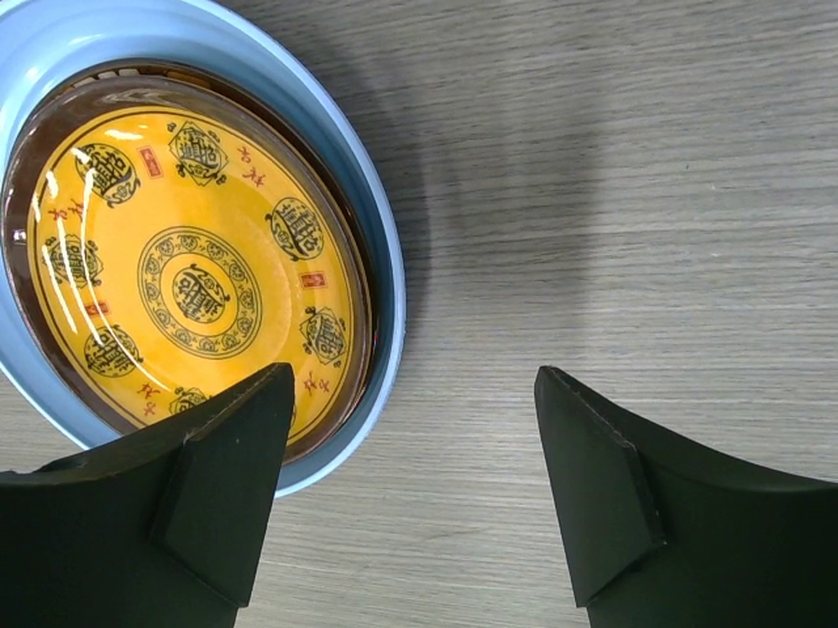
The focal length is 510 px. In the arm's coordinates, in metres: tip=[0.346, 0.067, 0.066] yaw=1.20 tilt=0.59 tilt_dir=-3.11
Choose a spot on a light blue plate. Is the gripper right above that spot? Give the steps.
Light blue plate: at (54, 39)
Spot straight below the gripper: (446, 318)
Error right in the image ≈ -0.133 m
Error up in the image ≈ 0.096 m
Image right, in the arm's axes = (cos(yaw), sin(yaw)) = (cos(1.20), sin(1.20)) = (0.362, 0.932)
Image up, in the arm's axes = (-sin(yaw), cos(yaw)) = (-0.932, 0.362)
Move = error right * image right + error up * image up = -0.133 * (0.362, 0.932) + 0.096 * (-0.932, 0.362) = (-0.138, -0.089) m
Target = tip + move = (0.346, 0.067) + (-0.138, -0.089) = (0.208, -0.022) m
Distance to move = sqrt((-0.138)^2 + (-0.089)^2) = 0.164 m
Lined up (within 0.02 m)? 0.164 >= 0.02, so no
